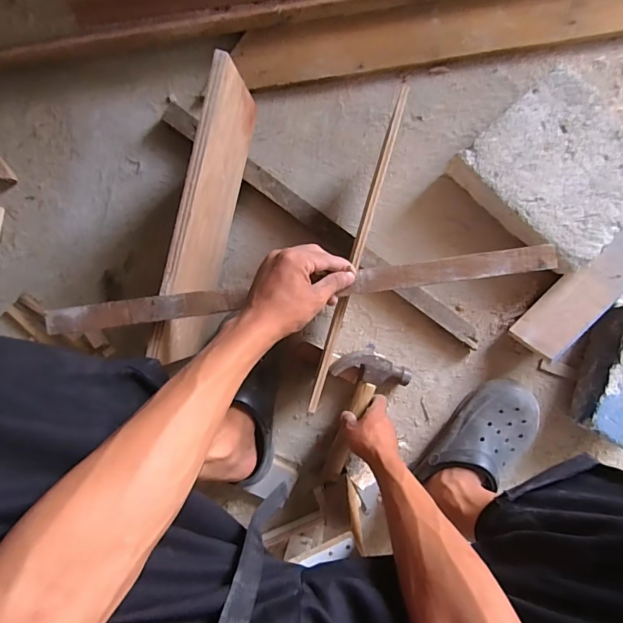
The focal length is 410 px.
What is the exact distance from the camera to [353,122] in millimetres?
671

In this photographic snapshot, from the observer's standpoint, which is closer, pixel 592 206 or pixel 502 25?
pixel 592 206

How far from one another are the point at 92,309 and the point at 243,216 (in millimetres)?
268

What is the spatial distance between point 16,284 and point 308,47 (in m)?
0.592

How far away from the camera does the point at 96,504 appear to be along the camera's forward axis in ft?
0.855

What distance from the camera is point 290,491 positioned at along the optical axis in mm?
664

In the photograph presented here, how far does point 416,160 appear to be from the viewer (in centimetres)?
66.3

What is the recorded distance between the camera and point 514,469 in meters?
0.658

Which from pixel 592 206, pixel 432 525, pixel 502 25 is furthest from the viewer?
pixel 502 25

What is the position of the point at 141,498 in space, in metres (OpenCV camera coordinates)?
(-0.113, 0.126, 0.276)

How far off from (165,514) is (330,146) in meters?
0.576

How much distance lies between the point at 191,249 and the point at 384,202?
31.2cm

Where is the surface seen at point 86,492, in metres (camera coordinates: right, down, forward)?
(-0.141, 0.115, 0.262)

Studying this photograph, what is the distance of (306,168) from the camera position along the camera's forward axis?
2.214 ft

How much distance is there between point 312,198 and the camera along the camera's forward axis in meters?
0.670

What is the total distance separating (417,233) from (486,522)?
0.426m

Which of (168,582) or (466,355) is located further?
(466,355)

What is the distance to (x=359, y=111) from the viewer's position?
669 millimetres

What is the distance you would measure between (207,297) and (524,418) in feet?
1.594

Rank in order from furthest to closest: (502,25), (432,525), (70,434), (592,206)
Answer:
(502,25), (592,206), (432,525), (70,434)

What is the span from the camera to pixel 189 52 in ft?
2.179

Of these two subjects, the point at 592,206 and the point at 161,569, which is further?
the point at 592,206

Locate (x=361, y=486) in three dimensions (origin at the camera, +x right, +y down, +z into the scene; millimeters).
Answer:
(84, 292, 662)
